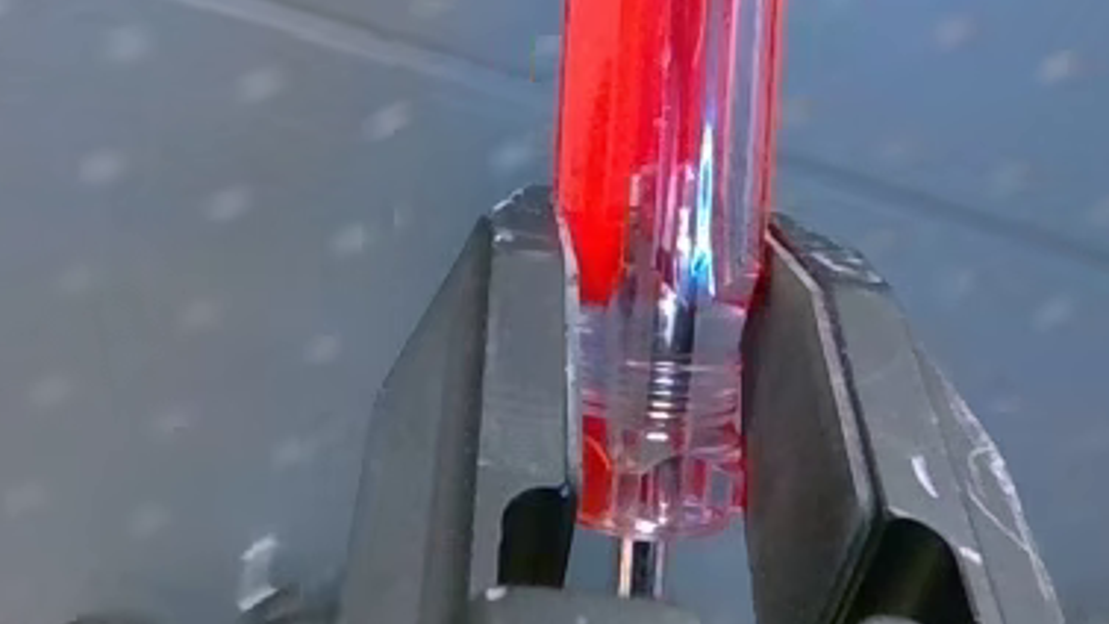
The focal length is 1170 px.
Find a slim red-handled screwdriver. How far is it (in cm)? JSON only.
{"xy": [675, 60], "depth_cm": 11.4}
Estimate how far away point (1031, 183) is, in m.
0.231
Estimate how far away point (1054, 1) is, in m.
0.223
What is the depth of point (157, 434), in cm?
22.6
